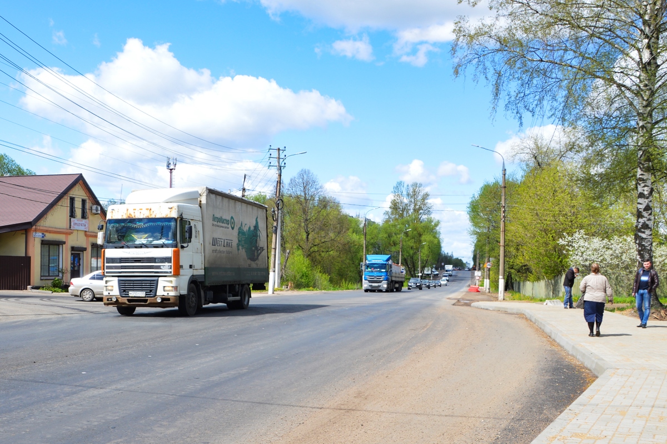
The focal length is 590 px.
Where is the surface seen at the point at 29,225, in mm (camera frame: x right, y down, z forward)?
(-18457, 185, 35719)

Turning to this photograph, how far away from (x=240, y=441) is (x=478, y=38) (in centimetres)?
1362

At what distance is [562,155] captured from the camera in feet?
60.4

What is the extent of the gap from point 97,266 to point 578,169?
34415 millimetres

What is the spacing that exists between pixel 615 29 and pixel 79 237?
3606 cm

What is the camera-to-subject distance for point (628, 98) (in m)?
17.2

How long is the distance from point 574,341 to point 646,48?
943 cm

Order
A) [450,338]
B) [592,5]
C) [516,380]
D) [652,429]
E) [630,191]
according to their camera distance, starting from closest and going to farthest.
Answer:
[652,429]
[516,380]
[450,338]
[592,5]
[630,191]

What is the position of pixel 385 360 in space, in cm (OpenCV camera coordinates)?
(89, 238, 1010)

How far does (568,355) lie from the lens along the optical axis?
1127 cm

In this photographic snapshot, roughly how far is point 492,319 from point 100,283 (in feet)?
57.0

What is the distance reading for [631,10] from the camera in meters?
16.2

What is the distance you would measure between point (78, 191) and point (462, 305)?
27.7 metres

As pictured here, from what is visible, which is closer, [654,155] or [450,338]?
[450,338]

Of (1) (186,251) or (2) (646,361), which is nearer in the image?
(2) (646,361)

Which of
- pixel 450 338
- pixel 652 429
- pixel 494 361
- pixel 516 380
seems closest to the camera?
pixel 652 429

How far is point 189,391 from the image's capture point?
7340 mm

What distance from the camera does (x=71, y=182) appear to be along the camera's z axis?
1588 inches

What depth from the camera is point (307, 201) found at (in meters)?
65.9

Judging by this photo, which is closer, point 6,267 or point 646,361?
point 646,361

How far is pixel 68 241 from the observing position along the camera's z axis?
3975 cm

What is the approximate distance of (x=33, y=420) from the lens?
580 centimetres

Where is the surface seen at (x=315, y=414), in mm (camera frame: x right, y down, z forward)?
(-197, 2096, 6410)
